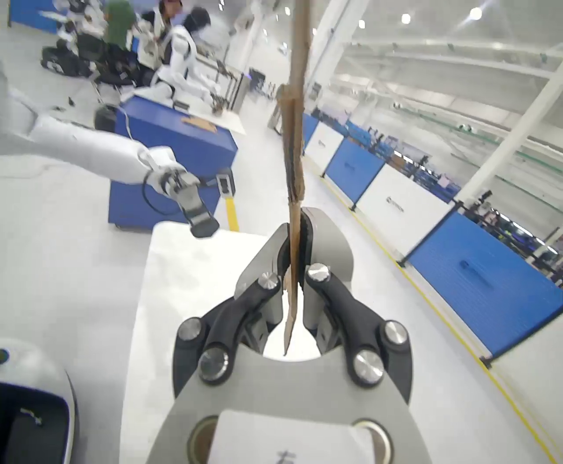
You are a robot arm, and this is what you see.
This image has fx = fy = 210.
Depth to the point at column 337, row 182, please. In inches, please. Around 186in.
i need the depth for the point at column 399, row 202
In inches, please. About 137in from the camera.
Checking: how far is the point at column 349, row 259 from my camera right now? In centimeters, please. About 10cm from the camera.
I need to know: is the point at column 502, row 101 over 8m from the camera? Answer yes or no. No.
